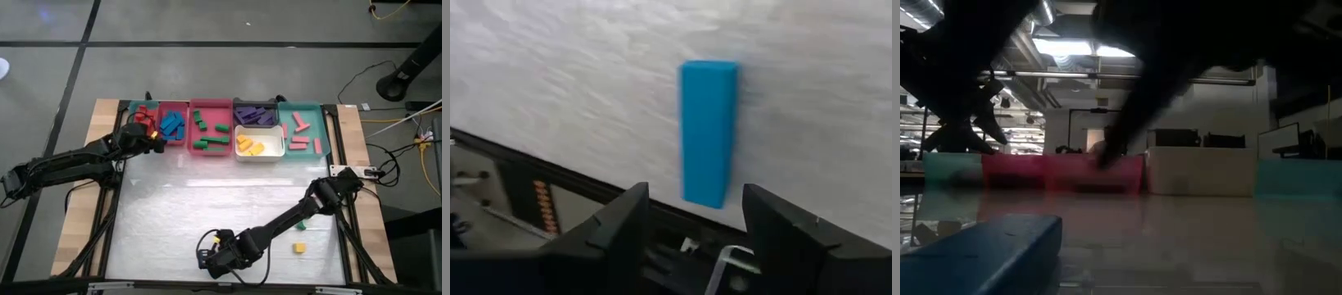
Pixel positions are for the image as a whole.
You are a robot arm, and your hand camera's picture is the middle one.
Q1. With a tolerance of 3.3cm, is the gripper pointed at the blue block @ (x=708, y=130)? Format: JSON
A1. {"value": true}

